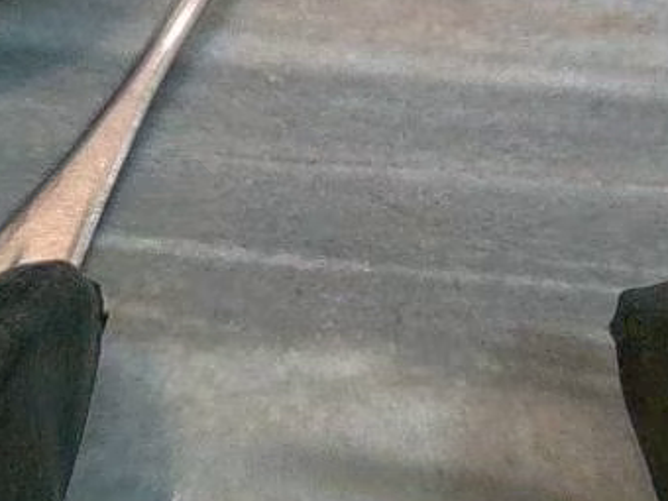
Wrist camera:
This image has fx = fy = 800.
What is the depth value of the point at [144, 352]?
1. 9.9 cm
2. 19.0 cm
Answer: 1.
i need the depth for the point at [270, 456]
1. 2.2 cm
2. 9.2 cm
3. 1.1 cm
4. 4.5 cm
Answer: 2.
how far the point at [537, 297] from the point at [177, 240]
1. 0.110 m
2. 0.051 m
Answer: 2.
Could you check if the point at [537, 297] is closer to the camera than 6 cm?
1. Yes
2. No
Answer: 2.
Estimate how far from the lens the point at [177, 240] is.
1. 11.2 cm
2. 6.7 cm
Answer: 1.
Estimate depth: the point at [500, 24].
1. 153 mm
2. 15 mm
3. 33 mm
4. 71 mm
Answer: 1.
